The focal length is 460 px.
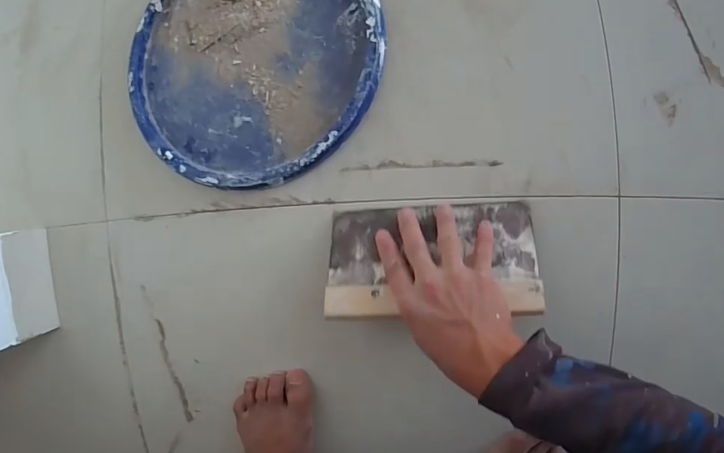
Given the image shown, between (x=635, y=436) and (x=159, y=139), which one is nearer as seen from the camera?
(x=635, y=436)

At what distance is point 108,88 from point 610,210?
0.608 m

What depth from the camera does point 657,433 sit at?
0.260 m

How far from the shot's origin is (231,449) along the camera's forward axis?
0.524 m

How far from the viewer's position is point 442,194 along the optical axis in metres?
0.451

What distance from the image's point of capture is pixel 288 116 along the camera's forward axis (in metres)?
0.462

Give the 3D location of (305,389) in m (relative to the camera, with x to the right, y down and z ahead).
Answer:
(-0.061, 0.180, 0.479)

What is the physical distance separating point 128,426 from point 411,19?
649mm

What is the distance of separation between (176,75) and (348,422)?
1.482 ft

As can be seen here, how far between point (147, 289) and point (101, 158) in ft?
0.603

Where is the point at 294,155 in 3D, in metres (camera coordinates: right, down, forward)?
(-0.069, -0.073, 0.465)

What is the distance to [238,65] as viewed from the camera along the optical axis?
46.7 cm

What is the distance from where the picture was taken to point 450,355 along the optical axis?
34.9 cm

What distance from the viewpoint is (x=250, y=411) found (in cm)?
49.1

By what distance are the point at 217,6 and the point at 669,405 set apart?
0.586 m

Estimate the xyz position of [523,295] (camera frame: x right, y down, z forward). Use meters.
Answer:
(0.142, 0.058, 0.380)

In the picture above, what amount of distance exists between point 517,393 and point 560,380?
35 millimetres

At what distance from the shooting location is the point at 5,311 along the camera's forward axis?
0.455 meters

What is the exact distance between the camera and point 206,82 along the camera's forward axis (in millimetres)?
477

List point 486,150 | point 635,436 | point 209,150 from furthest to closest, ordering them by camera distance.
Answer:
point 209,150 > point 486,150 > point 635,436

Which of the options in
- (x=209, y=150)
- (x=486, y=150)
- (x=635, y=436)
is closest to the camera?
(x=635, y=436)

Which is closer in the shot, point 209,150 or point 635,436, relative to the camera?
point 635,436
